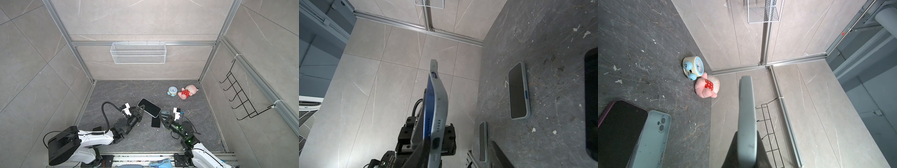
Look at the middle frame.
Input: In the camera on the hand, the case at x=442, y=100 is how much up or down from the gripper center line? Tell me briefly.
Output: Roughly 0.033 m up.
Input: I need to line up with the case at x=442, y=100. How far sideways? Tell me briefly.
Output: Something like 0.012 m to the left.
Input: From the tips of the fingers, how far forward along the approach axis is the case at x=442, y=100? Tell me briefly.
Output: 0.011 m.
